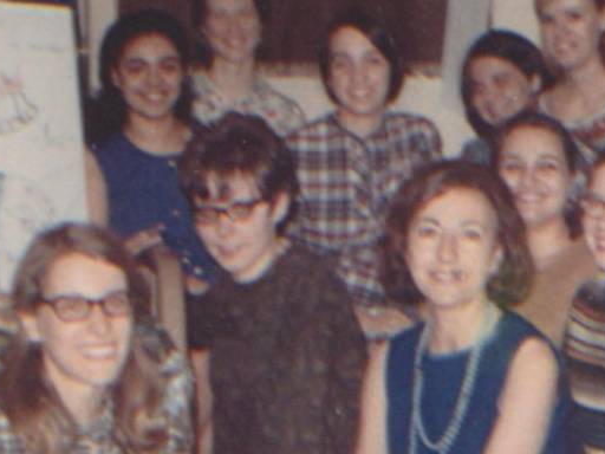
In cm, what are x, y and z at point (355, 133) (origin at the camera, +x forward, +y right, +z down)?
(314, 11, -20)

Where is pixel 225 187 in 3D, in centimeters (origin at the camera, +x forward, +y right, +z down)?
(242, -12, -6)

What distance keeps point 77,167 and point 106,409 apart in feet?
1.28

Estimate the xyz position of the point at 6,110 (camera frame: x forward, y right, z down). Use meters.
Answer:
(2.06, -0.40, -0.16)

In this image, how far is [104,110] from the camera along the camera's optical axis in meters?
3.21

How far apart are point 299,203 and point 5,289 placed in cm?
89

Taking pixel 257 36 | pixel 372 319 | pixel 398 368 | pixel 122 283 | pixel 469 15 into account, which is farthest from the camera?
pixel 469 15

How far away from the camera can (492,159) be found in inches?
105

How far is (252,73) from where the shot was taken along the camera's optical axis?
3411 mm

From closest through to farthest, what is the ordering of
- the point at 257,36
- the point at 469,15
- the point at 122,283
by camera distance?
the point at 122,283 → the point at 257,36 → the point at 469,15

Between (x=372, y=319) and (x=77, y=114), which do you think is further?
(x=372, y=319)

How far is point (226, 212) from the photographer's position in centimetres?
240

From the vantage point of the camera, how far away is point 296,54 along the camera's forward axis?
4421 millimetres

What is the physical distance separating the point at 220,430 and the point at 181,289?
27 cm

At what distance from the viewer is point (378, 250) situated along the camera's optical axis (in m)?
2.38

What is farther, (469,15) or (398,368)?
(469,15)

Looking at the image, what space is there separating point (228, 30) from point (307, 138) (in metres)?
0.38

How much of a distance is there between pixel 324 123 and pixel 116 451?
1.35m

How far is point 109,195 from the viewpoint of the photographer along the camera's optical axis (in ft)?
10.0

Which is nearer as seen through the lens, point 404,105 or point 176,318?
point 176,318

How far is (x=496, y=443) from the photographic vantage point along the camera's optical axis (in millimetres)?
2082

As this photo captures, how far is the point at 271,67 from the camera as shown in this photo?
442 cm

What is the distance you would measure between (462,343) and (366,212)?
0.91 metres
